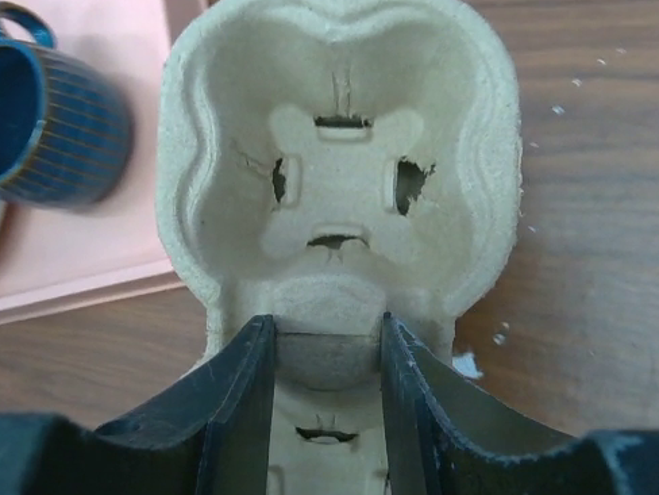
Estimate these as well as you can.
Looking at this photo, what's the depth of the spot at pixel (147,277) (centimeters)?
27.4cm
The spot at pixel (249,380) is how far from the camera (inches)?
3.9in
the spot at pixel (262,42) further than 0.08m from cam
Yes
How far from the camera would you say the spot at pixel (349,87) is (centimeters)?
17.7cm
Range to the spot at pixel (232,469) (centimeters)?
8.3cm
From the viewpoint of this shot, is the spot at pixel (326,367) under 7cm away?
No
